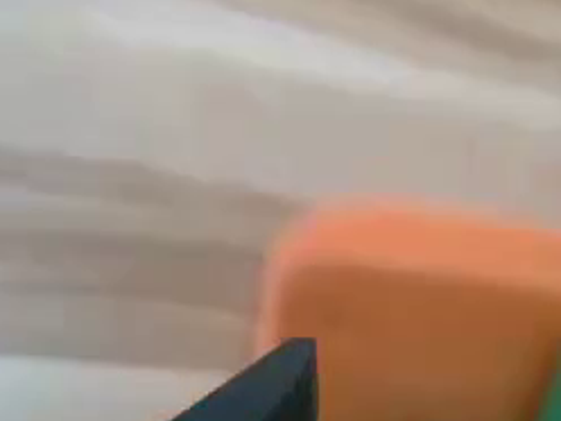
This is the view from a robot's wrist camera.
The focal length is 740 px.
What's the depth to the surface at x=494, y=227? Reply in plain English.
22.1 centimeters from the camera.
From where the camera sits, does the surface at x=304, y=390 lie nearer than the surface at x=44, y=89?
yes
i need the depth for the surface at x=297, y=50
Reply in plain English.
The depth is 22.0 centimeters.
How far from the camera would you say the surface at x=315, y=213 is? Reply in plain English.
Around 21.6 centimeters.
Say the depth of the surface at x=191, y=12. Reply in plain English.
About 21.7 centimeters from the camera.
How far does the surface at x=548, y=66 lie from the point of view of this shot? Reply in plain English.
The camera is 23.2 centimeters from the surface at x=548, y=66.
